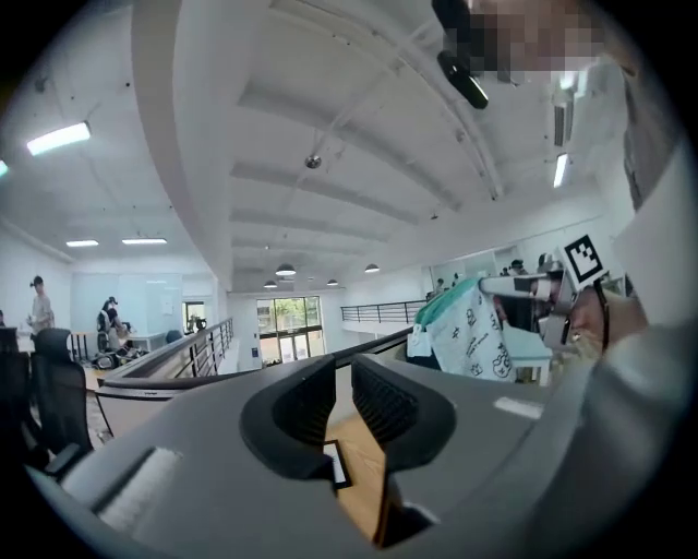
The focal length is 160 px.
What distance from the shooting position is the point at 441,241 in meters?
4.974

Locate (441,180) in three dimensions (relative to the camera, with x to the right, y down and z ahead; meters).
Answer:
(2.268, -2.235, 3.218)

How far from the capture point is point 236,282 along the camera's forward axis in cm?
600.7

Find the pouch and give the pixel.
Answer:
[474,329]

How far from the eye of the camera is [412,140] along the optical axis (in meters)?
2.178

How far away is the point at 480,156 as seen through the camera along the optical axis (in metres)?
1.983

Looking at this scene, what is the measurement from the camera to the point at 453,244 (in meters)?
4.697

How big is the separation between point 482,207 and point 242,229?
702.5 centimetres

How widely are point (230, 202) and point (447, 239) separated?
624.5 cm

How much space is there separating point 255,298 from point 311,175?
17.981ft

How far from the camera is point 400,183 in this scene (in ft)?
11.420

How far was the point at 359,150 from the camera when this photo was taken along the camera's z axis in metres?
2.453

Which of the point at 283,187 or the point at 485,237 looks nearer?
the point at 283,187

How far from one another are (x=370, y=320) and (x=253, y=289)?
4983 millimetres

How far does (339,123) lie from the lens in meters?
1.859

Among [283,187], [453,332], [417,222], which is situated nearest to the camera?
[453,332]

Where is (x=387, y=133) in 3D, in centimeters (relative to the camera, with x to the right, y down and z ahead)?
(68.6, -225.0, 207.9)

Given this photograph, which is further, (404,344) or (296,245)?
(296,245)
